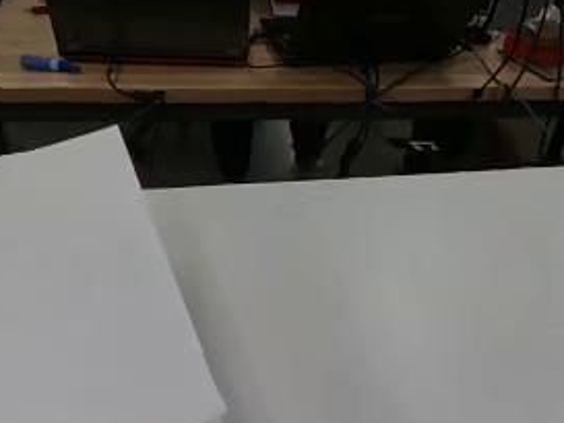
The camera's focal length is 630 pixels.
0.5 m — is the spot at (x=25, y=256) closer than that to the camera? Answer yes or no.
Answer: Yes
Work out how far the spot at (x=451, y=250) is from the camera's viewpoint. I need it in meters.
Answer: Roughly 0.637 m
Where along the depth axis is the spot at (x=40, y=17), counting from the camera, in meters?
Answer: Roughly 1.380 m
i need the depth for the spot at (x=124, y=327)
I need it in meters.
Answer: Roughly 0.364 m
Checking: how far is the spot at (x=304, y=281) from the spot at (x=500, y=382), in meters?
Answer: Roughly 0.185 m
